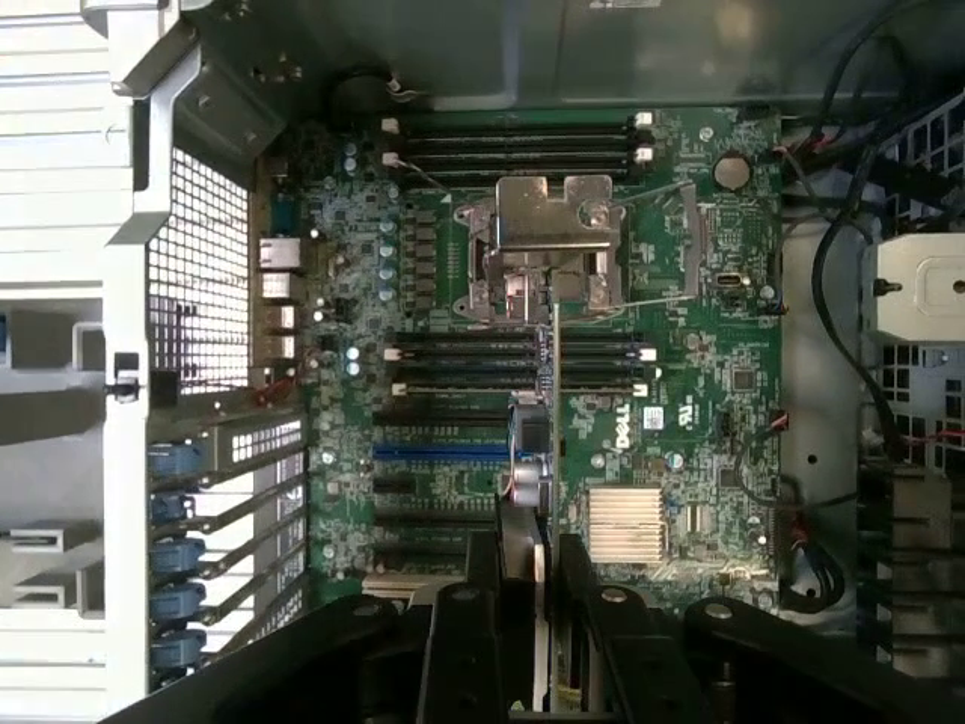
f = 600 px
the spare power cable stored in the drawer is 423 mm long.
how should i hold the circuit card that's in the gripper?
gently, by its edges
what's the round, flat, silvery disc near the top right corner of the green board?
a coin cell battery
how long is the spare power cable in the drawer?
the spare power cable is 423 mm long.
What's the z-distance of the finned heatsink at column 628, row 525 from the camera? Tell me briefly.
Depth: 346 mm.
Quick check: the finned heatsink at column 628, row 525 wider than 30 mm?
Yep.
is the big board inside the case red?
no, it's green
